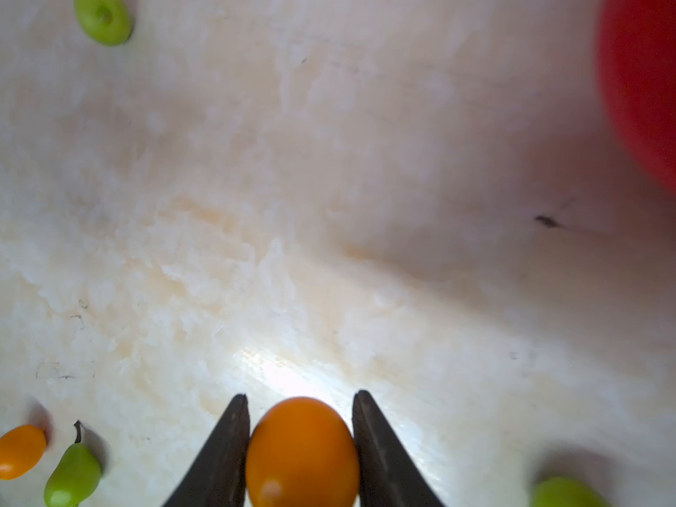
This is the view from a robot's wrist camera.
<question>Does the green pear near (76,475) fall inside the left half of the frame?</question>
<answer>Yes</answer>
<question>If you nudge a selection box from the green pear to the orange near (302,461) on this image using arrow keys, do you press left or right?</question>
<answer>Right</answer>
<question>For which would a laser rangefinder at the camera measure a shorter light flight time: the green pear or the orange near (302,461)?</question>
<answer>The orange</answer>
<question>Would it be accurate to say the orange near (302,461) is farther from the camera than the green pear?</question>
<answer>No</answer>
